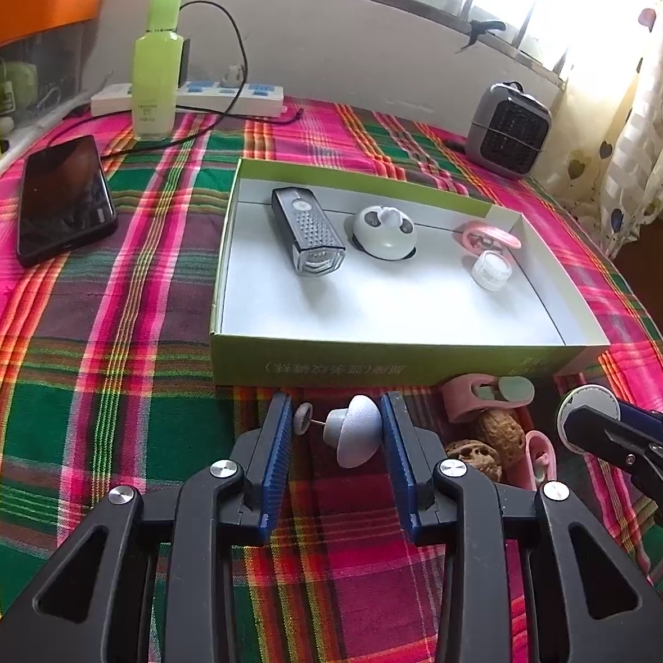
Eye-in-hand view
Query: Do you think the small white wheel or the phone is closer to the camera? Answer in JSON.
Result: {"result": "small white wheel"}
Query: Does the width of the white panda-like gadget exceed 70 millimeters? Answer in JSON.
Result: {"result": false}
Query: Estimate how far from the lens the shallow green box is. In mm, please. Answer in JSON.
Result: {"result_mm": 145}
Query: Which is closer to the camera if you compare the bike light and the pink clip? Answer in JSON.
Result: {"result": "bike light"}
